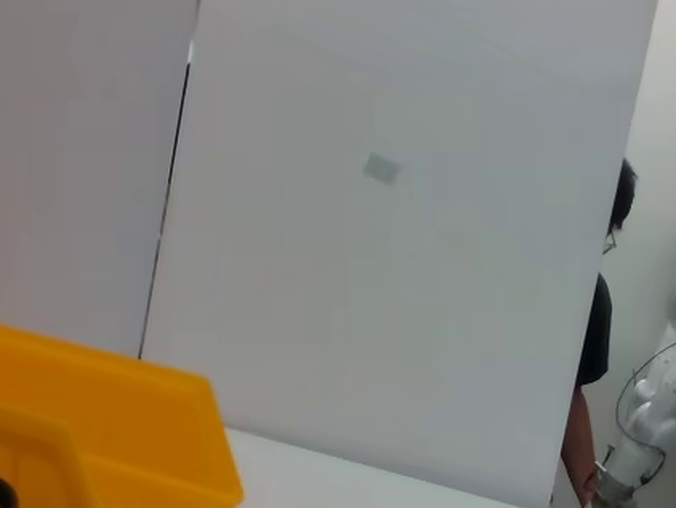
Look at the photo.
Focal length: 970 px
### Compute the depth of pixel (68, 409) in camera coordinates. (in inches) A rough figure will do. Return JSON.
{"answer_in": 23}

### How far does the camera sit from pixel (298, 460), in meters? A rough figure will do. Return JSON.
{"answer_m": 0.84}

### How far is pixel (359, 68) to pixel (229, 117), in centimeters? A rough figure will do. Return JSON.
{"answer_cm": 13}

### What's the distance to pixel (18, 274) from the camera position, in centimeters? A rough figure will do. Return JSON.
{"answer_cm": 73}

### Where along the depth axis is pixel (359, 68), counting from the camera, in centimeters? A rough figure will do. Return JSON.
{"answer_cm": 87}

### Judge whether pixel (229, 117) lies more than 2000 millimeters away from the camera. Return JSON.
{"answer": false}

